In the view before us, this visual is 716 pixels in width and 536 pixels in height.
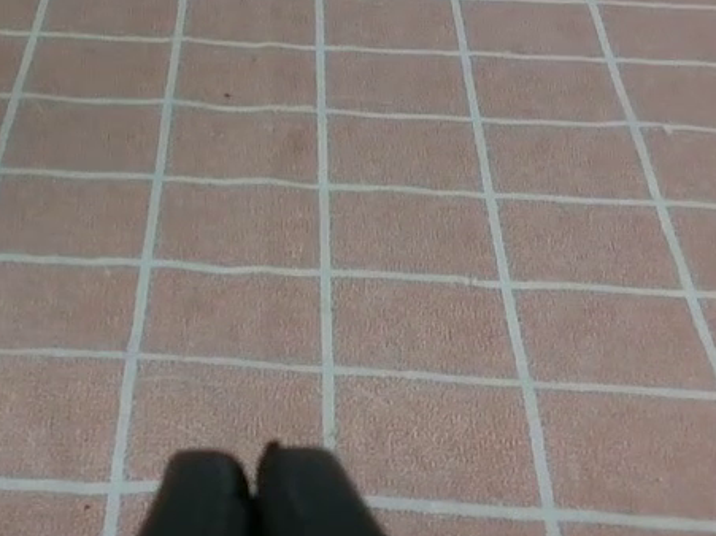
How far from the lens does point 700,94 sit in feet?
1.609

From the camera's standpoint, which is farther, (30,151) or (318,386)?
(30,151)

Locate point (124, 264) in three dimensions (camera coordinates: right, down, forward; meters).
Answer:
(-0.064, -0.001, 0.393)

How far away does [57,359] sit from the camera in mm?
361

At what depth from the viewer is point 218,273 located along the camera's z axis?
394 millimetres

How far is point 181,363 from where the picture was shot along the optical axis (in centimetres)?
36.5

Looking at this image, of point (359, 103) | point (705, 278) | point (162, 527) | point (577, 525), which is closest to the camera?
point (162, 527)

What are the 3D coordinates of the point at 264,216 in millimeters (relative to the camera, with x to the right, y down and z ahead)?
(-27, -15, 417)

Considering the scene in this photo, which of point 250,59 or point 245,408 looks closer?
point 245,408

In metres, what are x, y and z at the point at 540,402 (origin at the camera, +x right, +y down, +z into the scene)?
(0.045, 0.033, 0.368)

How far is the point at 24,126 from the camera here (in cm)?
44.0

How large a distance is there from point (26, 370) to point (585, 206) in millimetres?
174

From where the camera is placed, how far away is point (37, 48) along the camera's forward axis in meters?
0.477

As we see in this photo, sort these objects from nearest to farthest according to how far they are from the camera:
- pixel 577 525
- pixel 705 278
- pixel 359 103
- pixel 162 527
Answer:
1. pixel 162 527
2. pixel 577 525
3. pixel 705 278
4. pixel 359 103

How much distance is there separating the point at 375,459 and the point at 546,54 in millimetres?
206

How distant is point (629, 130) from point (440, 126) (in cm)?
6.1

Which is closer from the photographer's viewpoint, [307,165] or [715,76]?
[307,165]

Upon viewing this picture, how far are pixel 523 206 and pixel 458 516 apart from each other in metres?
0.124

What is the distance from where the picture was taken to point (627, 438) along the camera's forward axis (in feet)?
1.186

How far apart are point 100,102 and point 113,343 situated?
0.376ft

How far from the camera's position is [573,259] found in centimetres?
41.5

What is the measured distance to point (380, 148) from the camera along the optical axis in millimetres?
449

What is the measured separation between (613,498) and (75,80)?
223 millimetres
